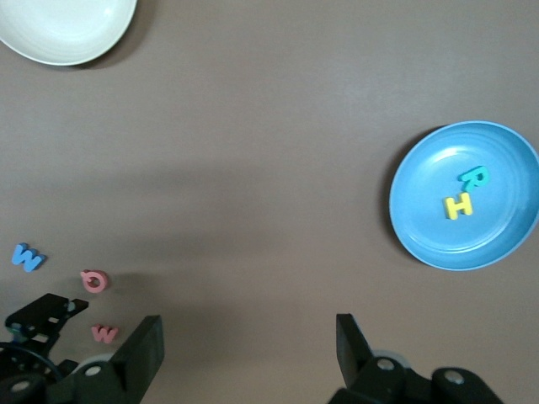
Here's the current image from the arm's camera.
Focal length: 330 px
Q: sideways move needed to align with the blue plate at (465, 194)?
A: Estimate: 27.0 centimeters right.
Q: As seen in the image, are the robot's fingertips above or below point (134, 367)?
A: The robot's fingertips appear above point (134, 367) in the image.
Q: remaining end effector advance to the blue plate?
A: Approximately 26.9 centimeters.
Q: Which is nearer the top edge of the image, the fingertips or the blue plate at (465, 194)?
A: The blue plate at (465, 194) is closer to the top edge than the fingertips.
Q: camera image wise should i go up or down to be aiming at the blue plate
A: Up, in the image.
